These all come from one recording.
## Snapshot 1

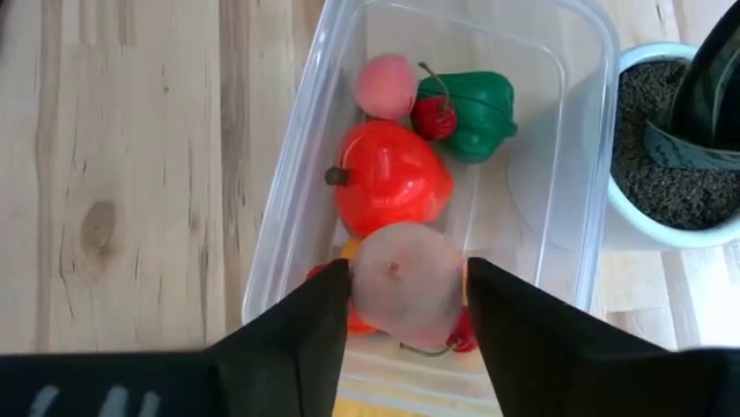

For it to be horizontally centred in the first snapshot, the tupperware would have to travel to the left.
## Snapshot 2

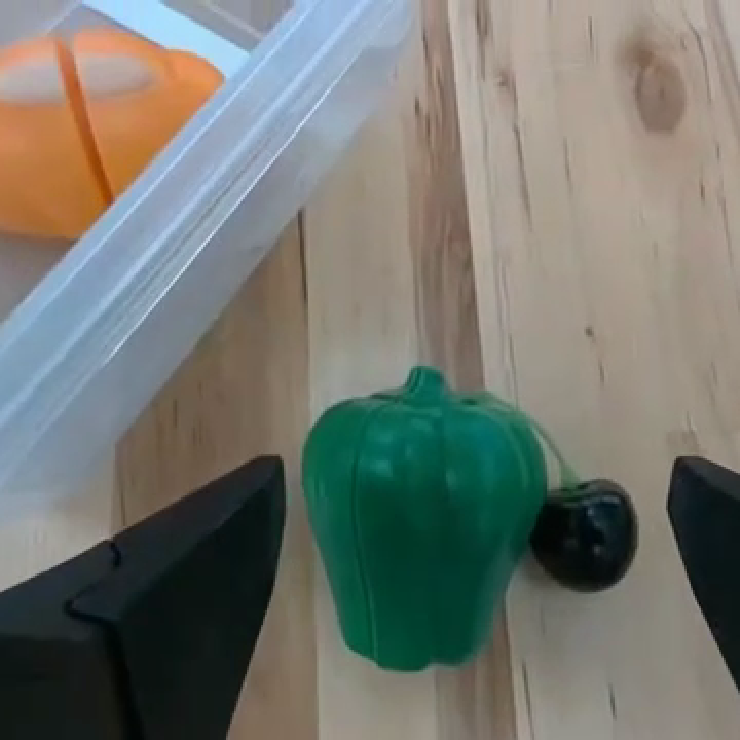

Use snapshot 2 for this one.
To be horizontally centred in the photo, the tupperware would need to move right.
